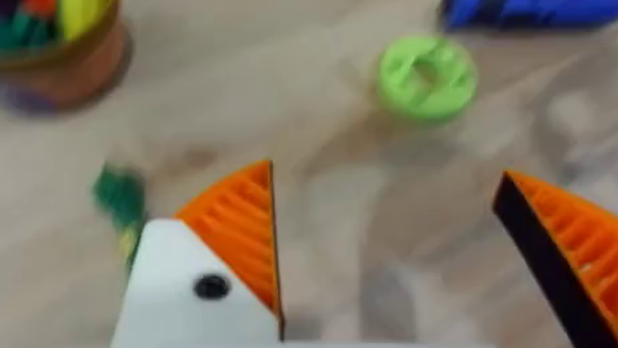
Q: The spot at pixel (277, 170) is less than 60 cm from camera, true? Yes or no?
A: yes
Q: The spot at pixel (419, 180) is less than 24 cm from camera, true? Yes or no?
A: no
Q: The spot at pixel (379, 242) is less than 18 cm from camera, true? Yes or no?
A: no
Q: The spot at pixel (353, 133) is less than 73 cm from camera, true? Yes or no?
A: yes
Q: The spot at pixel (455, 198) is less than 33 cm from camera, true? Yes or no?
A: no
